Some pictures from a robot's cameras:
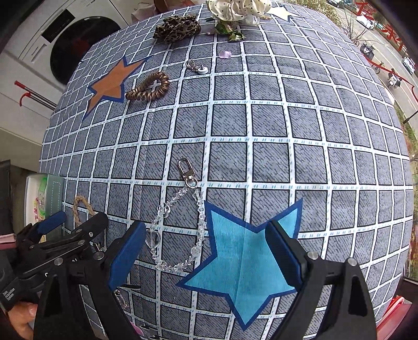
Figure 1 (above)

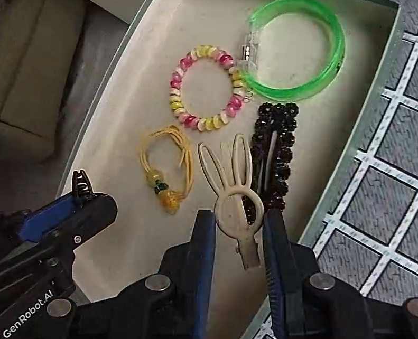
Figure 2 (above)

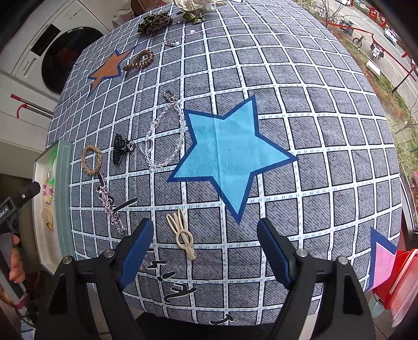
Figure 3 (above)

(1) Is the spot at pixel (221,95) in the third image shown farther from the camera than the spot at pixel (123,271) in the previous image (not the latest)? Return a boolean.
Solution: false
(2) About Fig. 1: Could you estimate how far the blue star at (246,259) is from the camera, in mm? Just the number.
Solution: 123
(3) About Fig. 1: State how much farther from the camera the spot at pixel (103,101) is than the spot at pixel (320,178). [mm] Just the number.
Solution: 87
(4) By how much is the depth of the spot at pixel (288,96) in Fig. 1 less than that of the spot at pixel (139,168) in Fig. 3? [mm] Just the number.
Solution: 47
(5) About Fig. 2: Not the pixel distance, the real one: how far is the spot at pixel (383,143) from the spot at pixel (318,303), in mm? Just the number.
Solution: 138
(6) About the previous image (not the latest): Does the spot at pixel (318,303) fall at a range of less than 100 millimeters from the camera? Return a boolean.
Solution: true
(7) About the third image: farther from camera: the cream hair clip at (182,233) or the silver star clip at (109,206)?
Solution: silver star clip
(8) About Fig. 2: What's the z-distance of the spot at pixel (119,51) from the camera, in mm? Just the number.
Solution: 268
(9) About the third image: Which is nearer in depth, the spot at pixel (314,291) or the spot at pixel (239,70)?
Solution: spot at pixel (314,291)
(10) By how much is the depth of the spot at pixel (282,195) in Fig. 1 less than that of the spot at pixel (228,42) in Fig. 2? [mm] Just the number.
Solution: 113
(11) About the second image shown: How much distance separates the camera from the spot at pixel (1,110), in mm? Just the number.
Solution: 874
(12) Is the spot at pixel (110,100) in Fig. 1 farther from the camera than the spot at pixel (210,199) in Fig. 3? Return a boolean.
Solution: true
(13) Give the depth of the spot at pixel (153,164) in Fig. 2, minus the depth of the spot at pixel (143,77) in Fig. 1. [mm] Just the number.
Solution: 73
